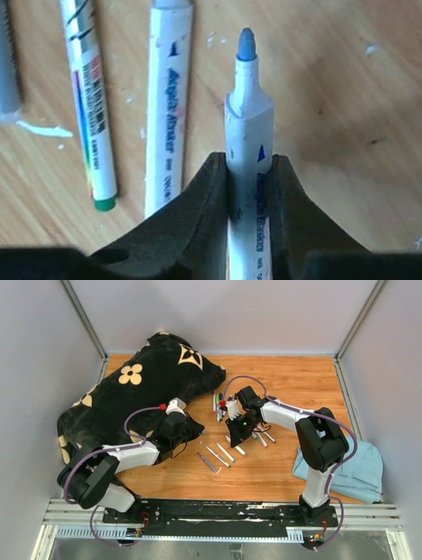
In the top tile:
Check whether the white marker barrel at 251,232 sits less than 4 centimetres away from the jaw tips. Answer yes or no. yes
